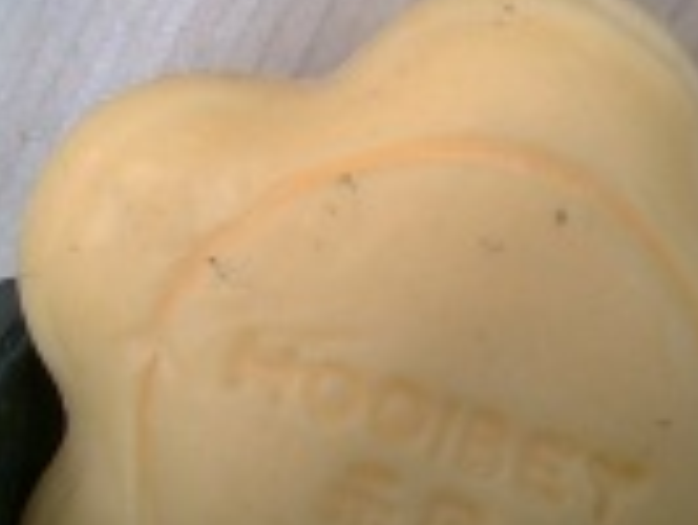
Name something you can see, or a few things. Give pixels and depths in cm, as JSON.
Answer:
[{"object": "soap", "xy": [453, 422], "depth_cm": 6.3}]

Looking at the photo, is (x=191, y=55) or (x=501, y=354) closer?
(x=501, y=354)

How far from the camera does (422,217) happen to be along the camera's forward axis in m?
0.064

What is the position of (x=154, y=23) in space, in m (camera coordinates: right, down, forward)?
(-0.019, -0.023, 0.110)

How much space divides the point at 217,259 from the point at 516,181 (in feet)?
0.058

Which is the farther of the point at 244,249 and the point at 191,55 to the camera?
the point at 191,55

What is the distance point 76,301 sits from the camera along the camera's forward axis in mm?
70

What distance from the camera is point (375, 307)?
0.209 ft

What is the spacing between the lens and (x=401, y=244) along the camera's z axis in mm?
64

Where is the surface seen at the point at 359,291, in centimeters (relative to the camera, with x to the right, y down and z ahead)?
(0.1, 0.2, 6.4)

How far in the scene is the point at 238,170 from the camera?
68 millimetres

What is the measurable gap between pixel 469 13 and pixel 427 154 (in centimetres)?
1.2

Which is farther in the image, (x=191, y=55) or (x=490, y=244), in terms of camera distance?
(x=191, y=55)

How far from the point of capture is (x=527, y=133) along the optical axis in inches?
2.61

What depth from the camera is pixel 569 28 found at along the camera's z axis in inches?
2.81

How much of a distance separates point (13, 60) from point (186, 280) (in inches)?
2.14

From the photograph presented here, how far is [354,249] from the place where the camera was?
64 mm
